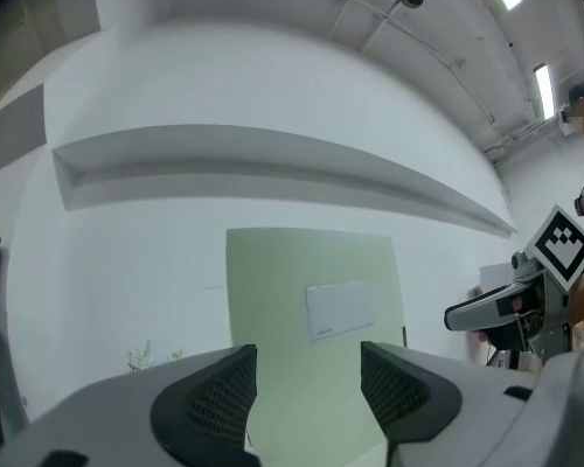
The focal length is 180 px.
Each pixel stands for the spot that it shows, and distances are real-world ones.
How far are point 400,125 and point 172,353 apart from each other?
4.375ft

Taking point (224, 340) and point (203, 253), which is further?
point (203, 253)

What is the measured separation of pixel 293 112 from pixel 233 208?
15.05 inches

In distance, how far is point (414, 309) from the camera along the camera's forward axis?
2.116ft

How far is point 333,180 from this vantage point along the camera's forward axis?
0.729 metres

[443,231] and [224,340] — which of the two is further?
[443,231]

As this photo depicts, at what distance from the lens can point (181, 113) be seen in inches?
17.24

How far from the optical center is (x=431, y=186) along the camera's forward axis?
2.681 feet

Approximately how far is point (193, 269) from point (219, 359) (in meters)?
0.474

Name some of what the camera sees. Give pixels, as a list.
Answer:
- box (339, 308)

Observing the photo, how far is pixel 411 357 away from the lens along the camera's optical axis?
0.054m

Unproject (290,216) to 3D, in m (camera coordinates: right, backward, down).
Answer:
(-0.006, -0.613, -0.059)

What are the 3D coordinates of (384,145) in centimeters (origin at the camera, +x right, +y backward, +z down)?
(38.1, -65.9, -38.3)

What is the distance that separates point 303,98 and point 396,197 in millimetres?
644

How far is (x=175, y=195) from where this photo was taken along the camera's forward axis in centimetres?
52.3

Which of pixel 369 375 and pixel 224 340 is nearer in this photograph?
pixel 369 375

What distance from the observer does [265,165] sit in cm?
65.2

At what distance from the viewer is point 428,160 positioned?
2.530 ft
